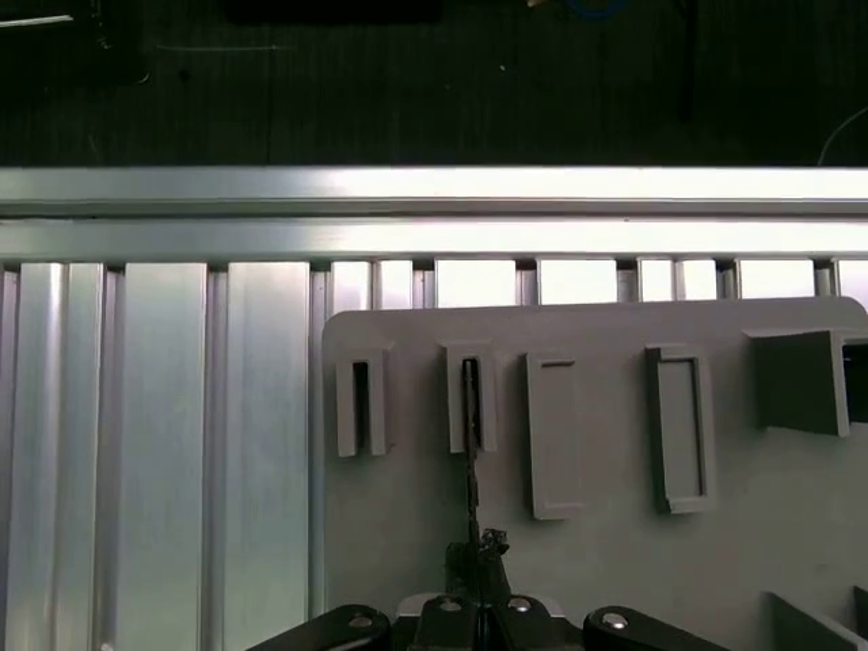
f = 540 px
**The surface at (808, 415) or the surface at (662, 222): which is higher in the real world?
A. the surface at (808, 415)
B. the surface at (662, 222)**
A.

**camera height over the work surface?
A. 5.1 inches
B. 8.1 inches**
B.

